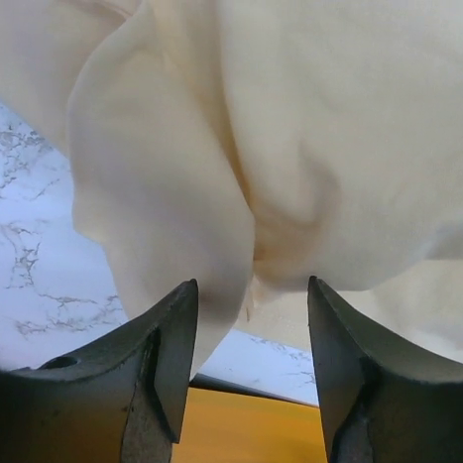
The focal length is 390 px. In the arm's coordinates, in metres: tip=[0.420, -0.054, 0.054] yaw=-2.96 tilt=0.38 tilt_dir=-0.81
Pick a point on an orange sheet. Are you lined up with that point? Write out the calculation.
Orange sheet: at (240, 435)
Going straight down, the gripper lands at: (266, 245)
Gap right in the picture ≈ -0.018 m
Gap up in the picture ≈ -0.163 m
Picture right, in the arm's axes = (cos(yaw), sin(yaw)) = (cos(-2.96), sin(-2.96)) = (-0.984, -0.181)
Picture up, in the arm's axes = (-sin(yaw), cos(yaw)) = (0.181, -0.984)
Move = gap right × picture right + gap up × picture up = -0.018 × (-0.984, -0.181) + (-0.163) × (0.181, -0.984) = (-0.012, 0.164) m
New position = tip + move = (0.420, -0.054) + (-0.012, 0.164) = (0.408, 0.110) m
Distance to move = √((-0.012)² + 0.164²) = 0.164 m
Lined up (within 0.02 m)? 0.164 ≥ 0.02, so no
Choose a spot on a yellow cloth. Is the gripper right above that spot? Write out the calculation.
Yellow cloth: at (374, 146)
Going straight down, the gripper lands at: (266, 245)
Gap right in the picture ≈ 0.040 m
Gap up in the picture ≈ 0.047 m
Picture right, in the arm's axes = (cos(yaw), sin(yaw)) = (cos(-2.96), sin(-2.96)) = (-0.984, -0.181)
Picture up, in the arm's axes = (-sin(yaw), cos(yaw)) = (0.181, -0.984)
Move = gap right × picture right + gap up × picture up = 0.040 × (-0.984, -0.181) + 0.047 × (0.181, -0.984) = (-0.031, -0.053) m
New position = tip + move = (0.420, -0.054) + (-0.031, -0.053) = (0.389, -0.107) m
Distance to move = √((-0.031)² + (-0.053)²) = 0.061 m
Lined up (within 0.02 m)? 0.061 ≥ 0.02, so no
